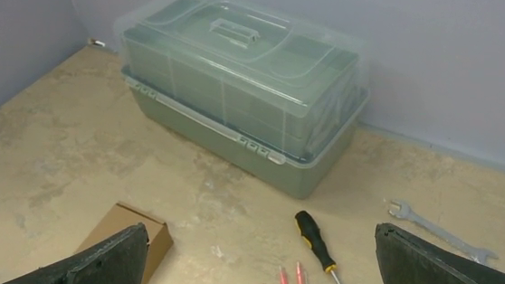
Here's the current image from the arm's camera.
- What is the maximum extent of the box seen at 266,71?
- It measures roughly 42.9 centimetres.
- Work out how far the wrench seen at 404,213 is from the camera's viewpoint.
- It's roughly 62.7 centimetres from the lens.
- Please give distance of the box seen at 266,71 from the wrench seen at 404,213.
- Around 31.5 centimetres, point to point.
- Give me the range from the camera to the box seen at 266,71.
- Roughly 55.3 centimetres from the viewpoint.
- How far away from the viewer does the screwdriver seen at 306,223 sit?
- Around 59.5 centimetres.
